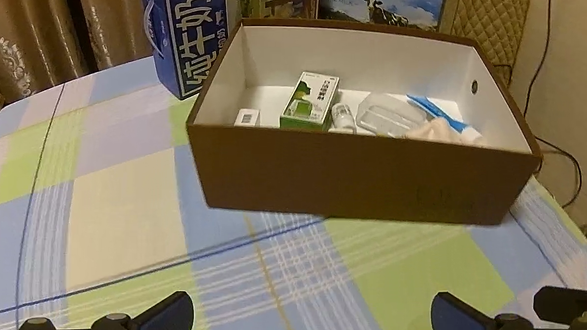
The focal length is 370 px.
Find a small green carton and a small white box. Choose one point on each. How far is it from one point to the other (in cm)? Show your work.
Small green carton: at (306, 111), depth: about 45.5 cm
Small white box: at (249, 115), depth: about 43.4 cm
Gap across the image: about 7.1 cm
Depth gap = 45.5 - 43.4 = 2.1 cm
Distance = sqrt(gap across the image^2 + depth gap^2) = sqrt(7.1^2 + 2.1^2) = 7.4 cm
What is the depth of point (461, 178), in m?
0.333
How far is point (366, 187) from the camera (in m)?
0.352
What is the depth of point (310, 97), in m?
0.475
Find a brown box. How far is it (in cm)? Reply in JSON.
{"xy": [268, 168], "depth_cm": 33.8}
